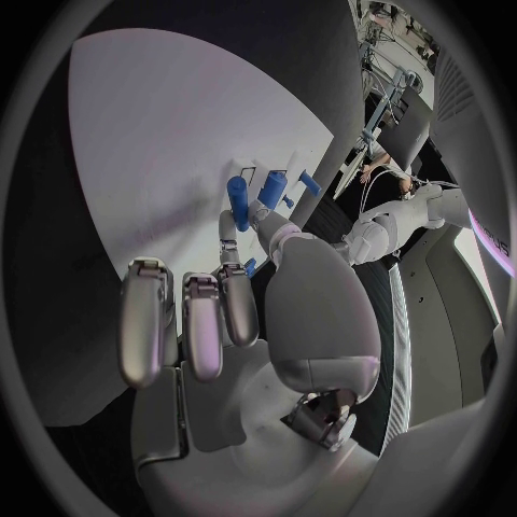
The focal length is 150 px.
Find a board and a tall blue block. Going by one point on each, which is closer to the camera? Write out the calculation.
Board: pixel (163, 141), depth ≈ 6.5 cm
Tall blue block: pixel (270, 191), depth ≈ 15.3 cm
Comparison: 6.5 < 15.3
Closer: board
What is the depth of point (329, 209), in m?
1.944
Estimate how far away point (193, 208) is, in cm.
12.0
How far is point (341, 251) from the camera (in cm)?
36.4
